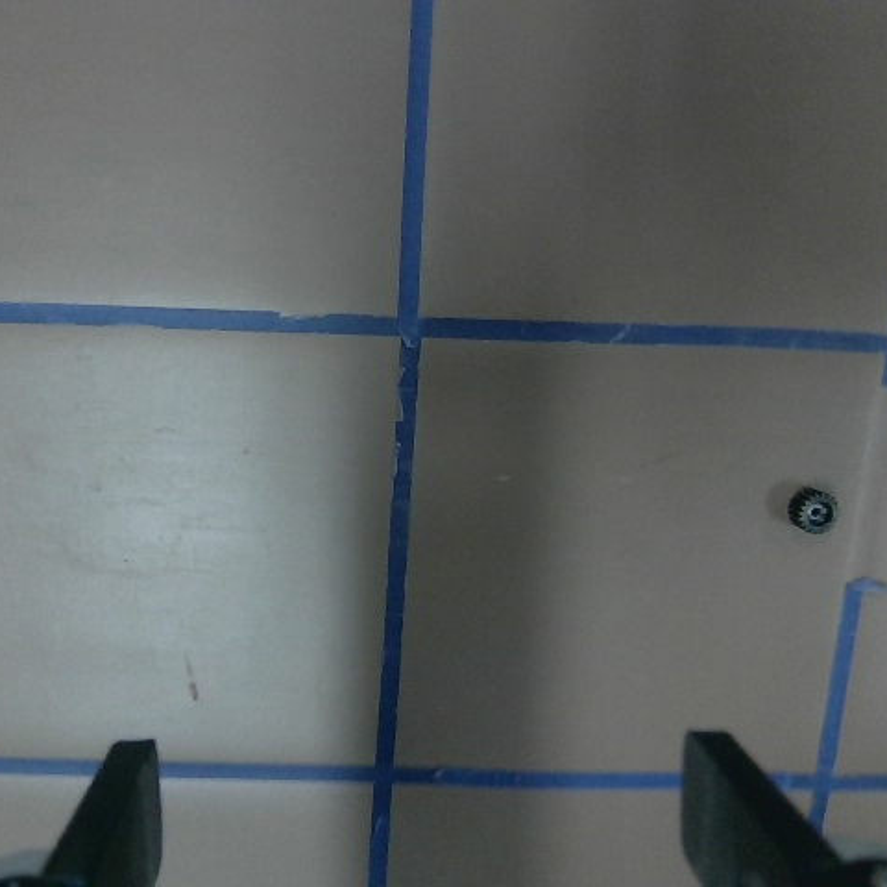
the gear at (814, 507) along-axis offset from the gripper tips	10.9 in
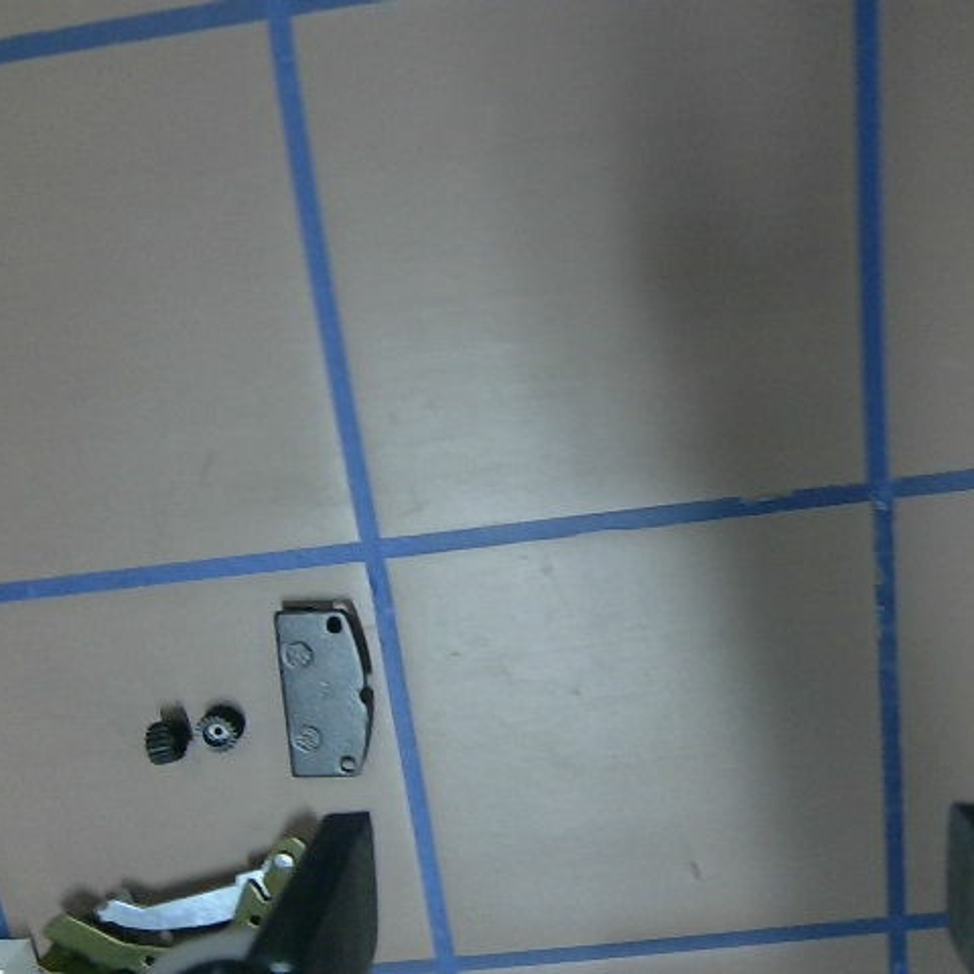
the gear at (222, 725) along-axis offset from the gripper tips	11.8 in
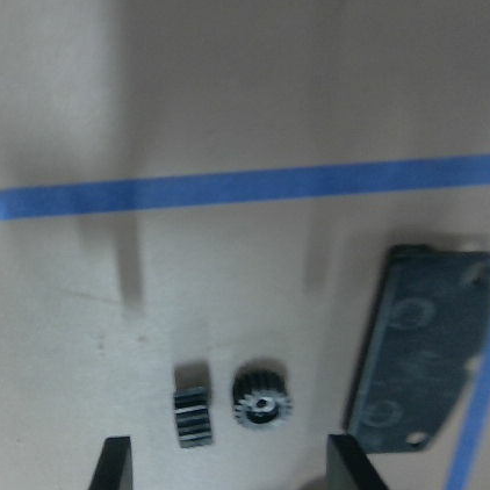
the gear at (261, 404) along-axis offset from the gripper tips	1.7 in
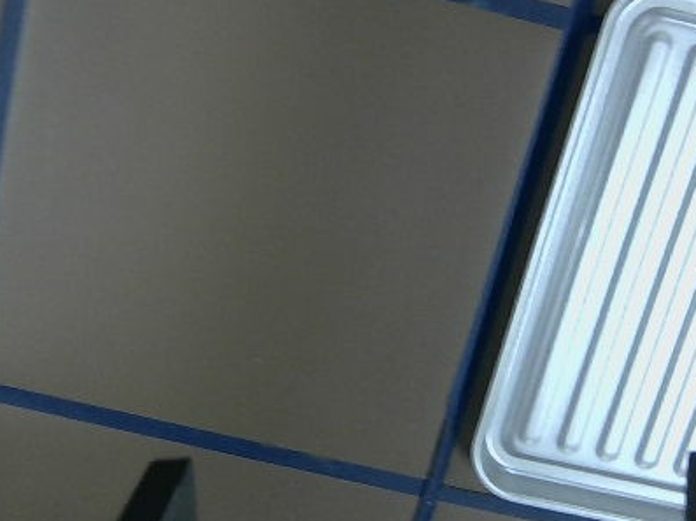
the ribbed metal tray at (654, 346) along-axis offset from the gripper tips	8.8 in
